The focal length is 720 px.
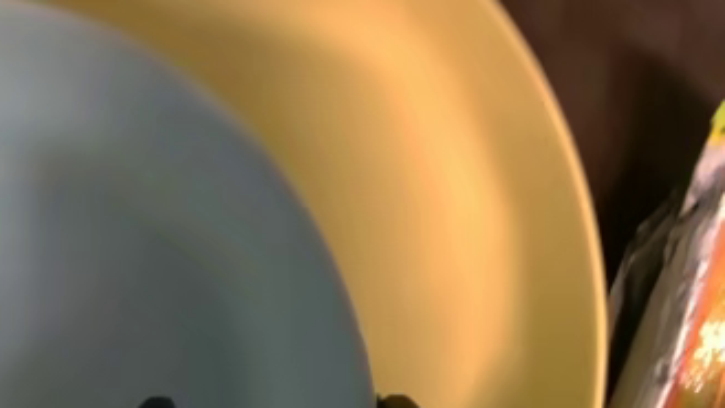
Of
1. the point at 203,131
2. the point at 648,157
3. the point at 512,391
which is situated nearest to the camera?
the point at 203,131

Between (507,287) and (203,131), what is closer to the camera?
(203,131)

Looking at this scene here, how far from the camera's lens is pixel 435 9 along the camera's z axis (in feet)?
0.434

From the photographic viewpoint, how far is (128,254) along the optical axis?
0.369 ft

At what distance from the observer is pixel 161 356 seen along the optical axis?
11.2 centimetres

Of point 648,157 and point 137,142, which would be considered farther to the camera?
point 648,157

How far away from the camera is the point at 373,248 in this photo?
0.448 feet

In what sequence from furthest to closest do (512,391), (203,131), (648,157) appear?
(648,157), (512,391), (203,131)

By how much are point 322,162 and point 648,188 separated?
6.5 cm

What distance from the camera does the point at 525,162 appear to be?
0.428ft

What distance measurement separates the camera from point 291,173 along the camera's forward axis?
5.36 inches

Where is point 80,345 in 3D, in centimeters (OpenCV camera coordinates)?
(-4.6, 2.3, 11.2)

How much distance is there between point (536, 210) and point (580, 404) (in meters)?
0.033

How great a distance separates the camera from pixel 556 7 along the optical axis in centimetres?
15.2

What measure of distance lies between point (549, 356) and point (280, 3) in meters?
0.081

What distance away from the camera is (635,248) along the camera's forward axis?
13.4cm

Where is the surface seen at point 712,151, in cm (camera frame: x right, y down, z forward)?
(5.7, -0.9, 12.6)

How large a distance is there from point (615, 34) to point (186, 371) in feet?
0.356

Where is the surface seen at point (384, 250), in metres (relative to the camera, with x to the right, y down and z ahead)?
(0.004, 0.009, 0.137)

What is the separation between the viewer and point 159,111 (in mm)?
107

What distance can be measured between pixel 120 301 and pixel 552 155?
76 millimetres

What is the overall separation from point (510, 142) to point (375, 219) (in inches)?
1.10

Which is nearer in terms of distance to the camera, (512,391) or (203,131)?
(203,131)
